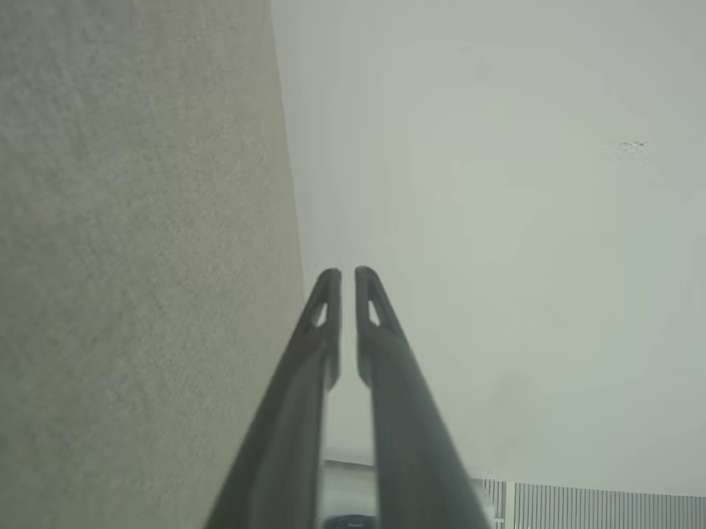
Prompt: Where along the depth axis is the point at [204, 154], counting from the camera? In mm, please. A rough figure will do.
Response: 198 mm.

Prompt: Quick one: depth of the point at [222, 153]? In mm, please. A rough figure will do.
Response: 217 mm.

Prompt: How long would a straight line from the point at [434, 341] to the point at [265, 146] be? In mm, please. A rough figure will do.
Response: 697 mm.

Prompt: The point at [245, 117] and the point at [450, 142]: which one is nearer to the camera?
Response: The point at [245, 117].

Prompt: The point at [265, 146] or the point at [582, 88], farther from camera?
Response: The point at [582, 88].

Prompt: Next, the distance between the point at [222, 153] and the point at [245, 117]. In mm, please. A rough figure will do.
Response: 44 mm.

Prompt: Distance between the point at [450, 142] and the point at [204, 154] please
In mm, please. A rough figure will do.
Response: 474 mm.

Prompt: In this picture, how far from the camera is the point at [434, 341]? In mm, please. A rough figure will do.
Response: 865 mm.

